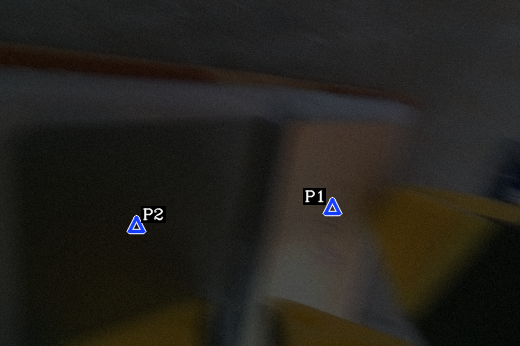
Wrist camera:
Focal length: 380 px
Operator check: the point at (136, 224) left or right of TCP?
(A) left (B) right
A

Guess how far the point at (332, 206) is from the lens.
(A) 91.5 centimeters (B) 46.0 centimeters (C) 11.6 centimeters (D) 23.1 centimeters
C

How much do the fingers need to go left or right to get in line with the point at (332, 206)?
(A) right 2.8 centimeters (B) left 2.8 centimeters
A

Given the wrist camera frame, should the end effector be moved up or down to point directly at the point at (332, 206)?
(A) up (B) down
A

